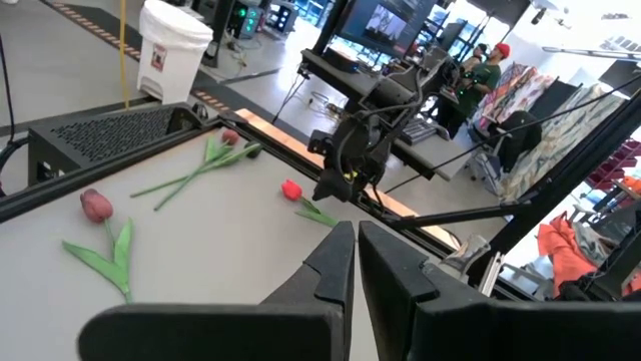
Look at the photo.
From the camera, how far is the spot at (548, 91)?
I'd estimate 4.5 metres.
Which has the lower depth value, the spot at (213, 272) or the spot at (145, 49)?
Going with the spot at (213, 272).
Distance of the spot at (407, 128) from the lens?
1.3 metres, roughly.
